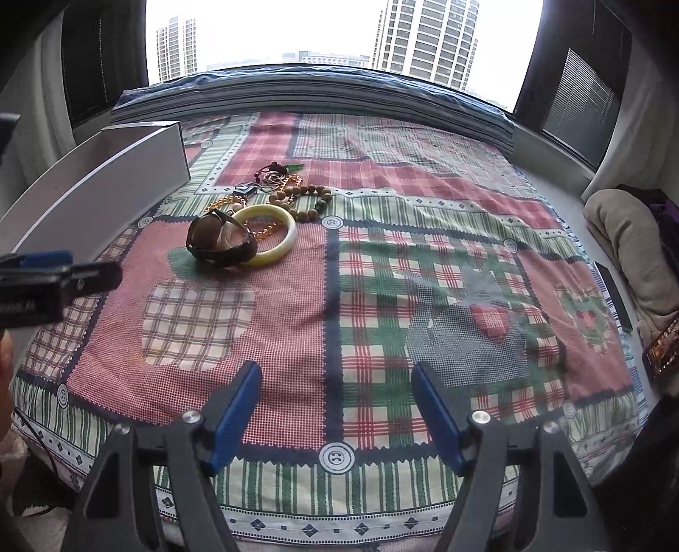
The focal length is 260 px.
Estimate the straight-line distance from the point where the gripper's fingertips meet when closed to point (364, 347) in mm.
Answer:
73

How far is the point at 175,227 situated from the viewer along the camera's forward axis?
264 millimetres

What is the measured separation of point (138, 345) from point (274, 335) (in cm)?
12.7

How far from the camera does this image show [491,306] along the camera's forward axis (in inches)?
9.11

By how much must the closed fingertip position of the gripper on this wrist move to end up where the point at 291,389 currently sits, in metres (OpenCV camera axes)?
(-0.032, 0.030, 0.044)

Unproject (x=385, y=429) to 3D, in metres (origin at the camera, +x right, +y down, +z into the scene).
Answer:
(0.036, 0.095, 0.163)

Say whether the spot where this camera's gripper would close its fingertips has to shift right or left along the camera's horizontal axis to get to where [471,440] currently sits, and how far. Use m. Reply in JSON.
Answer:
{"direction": "right", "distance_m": 0.042}

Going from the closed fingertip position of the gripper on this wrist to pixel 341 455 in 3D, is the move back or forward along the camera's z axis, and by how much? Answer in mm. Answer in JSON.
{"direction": "forward", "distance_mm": 21}

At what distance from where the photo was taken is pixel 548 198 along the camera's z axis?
1.567ft

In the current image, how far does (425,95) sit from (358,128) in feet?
0.748

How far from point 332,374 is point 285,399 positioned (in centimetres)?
3.8

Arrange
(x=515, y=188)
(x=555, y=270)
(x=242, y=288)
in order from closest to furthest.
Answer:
(x=242, y=288), (x=555, y=270), (x=515, y=188)

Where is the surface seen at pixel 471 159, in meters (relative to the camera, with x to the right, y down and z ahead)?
(0.309, -0.304, 0.475)

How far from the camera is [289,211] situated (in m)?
0.276

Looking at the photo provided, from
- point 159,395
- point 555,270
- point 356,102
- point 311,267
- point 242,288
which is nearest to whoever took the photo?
point 159,395

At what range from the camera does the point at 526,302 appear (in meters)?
0.244

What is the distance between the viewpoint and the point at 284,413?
6.49 inches

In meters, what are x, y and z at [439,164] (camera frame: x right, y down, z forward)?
(0.192, -0.237, 0.409)

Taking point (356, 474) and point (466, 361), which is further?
point (466, 361)

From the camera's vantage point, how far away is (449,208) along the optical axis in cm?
32.8

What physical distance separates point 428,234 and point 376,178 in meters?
0.120

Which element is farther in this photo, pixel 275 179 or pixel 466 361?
pixel 275 179

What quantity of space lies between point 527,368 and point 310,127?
535 millimetres

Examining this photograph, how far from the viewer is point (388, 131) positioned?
49.0 cm

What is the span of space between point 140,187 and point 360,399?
1.162ft

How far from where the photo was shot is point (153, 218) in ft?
0.889
